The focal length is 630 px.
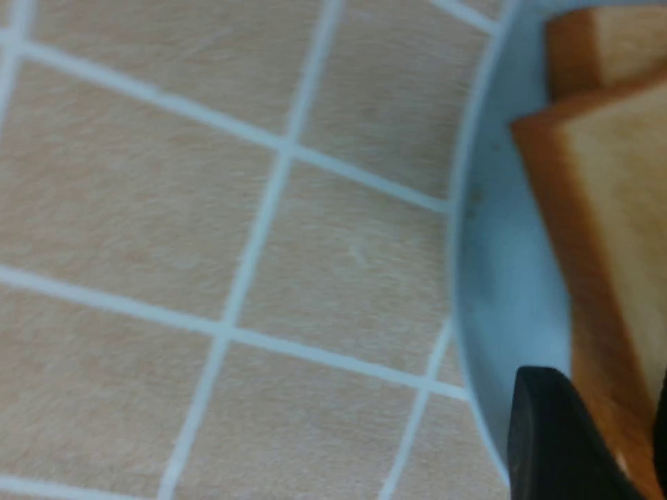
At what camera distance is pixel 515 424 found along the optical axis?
112 millimetres

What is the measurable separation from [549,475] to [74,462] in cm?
8.8

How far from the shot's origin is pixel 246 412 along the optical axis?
131 mm

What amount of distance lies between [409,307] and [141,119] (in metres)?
0.067

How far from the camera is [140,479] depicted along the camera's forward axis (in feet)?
0.417

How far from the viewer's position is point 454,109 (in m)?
0.135

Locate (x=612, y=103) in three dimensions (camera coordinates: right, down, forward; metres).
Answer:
(0.054, -0.028, 0.119)

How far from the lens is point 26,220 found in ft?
0.375

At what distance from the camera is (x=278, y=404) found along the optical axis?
13.3 cm

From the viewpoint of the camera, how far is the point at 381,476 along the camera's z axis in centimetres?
14.3

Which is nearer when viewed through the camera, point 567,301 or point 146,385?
point 146,385

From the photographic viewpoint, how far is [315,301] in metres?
0.132

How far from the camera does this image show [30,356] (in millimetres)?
118

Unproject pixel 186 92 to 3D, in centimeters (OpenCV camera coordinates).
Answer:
(-2.7, -2.9, 11.9)

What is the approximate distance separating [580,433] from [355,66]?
0.264ft

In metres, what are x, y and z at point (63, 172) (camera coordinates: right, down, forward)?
(-0.048, -0.014, 0.115)

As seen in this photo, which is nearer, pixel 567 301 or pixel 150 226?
pixel 150 226

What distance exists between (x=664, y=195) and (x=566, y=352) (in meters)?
0.044

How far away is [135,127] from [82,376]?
0.047 metres

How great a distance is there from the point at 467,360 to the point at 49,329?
0.278 ft

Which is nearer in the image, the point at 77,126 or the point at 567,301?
the point at 77,126
